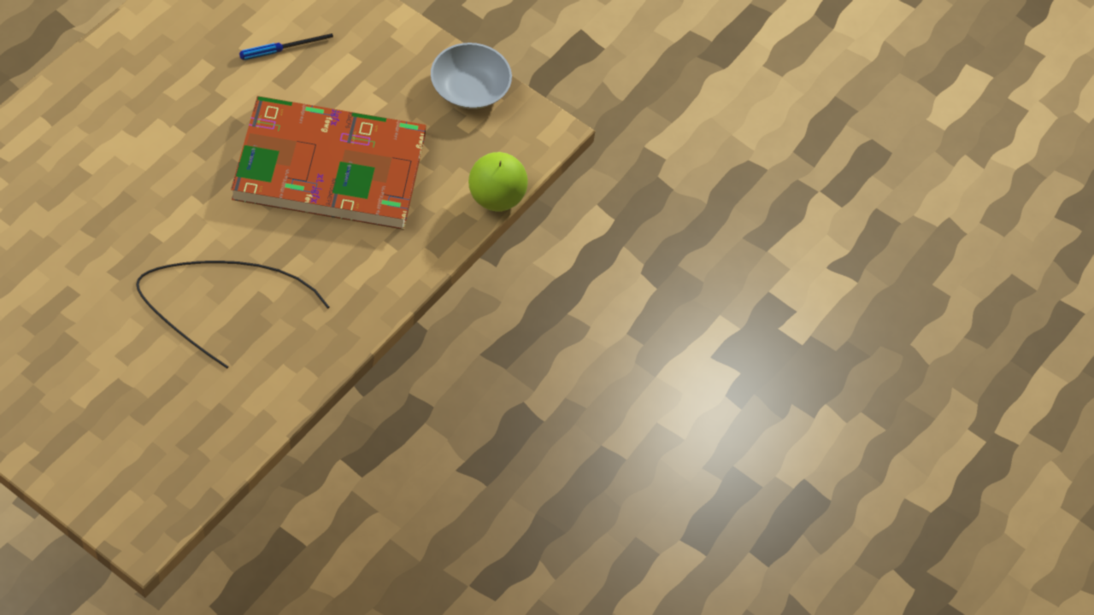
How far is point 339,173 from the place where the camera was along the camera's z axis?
2.863 m

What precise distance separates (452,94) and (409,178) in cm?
17.1

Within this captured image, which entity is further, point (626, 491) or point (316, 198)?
point (626, 491)

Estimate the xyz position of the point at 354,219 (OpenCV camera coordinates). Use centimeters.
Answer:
(-25.7, -11.8, 285.3)

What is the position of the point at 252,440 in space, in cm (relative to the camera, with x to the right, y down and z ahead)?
(-36.7, 16.6, 266.7)

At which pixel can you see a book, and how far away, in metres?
(329, 162), 2.871 metres

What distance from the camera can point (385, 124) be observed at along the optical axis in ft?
9.555

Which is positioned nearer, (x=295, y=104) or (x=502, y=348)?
(x=295, y=104)

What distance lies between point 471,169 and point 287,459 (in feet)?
3.027

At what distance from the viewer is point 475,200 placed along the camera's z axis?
2857 millimetres

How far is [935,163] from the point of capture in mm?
4043

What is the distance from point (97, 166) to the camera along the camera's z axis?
9.398ft

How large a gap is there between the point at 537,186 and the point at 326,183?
28.7cm

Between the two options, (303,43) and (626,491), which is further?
(626,491)

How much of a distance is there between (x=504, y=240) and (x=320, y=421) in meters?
0.496

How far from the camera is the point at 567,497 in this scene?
360.3 cm

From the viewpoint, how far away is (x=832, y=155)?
4032 millimetres

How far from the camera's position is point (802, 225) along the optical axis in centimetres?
394.1
